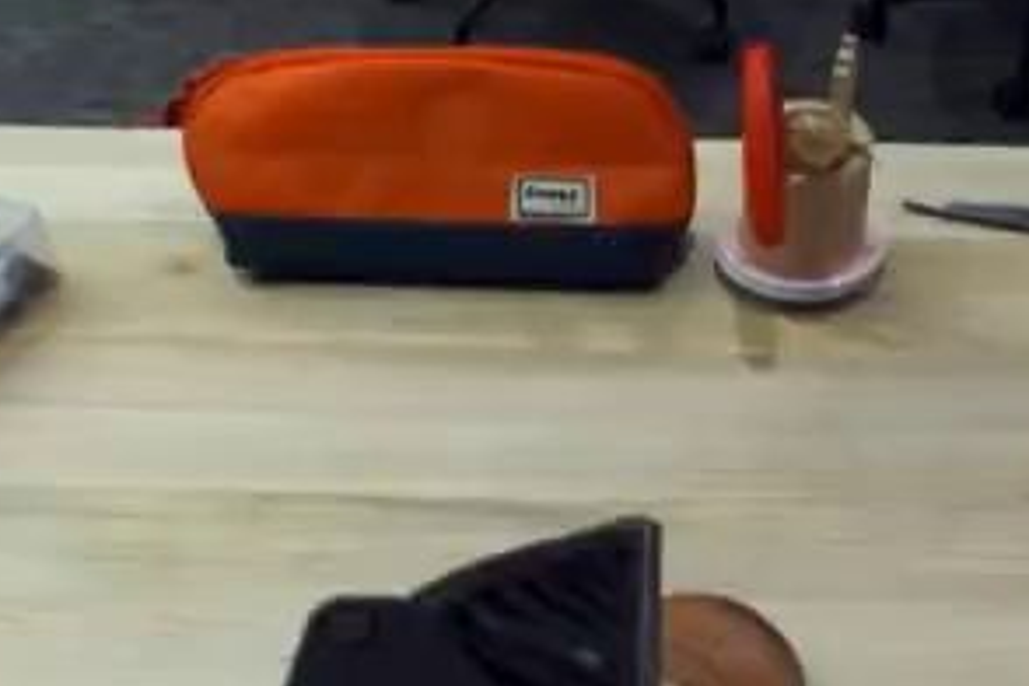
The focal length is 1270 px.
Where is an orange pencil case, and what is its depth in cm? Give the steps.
Position in the image: (442, 159)
Edges: (182, 159), (693, 169)
Apparent size = √((693 - 182)² + (169 - 159)²) = 511 px
Physical size ≈ 23.4 cm
Depth = focal length × physical size / apparent size = 1270 × 23.4 / 511 = 58.2 cm
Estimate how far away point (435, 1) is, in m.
2.79
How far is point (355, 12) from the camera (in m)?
2.76
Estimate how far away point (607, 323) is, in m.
0.59
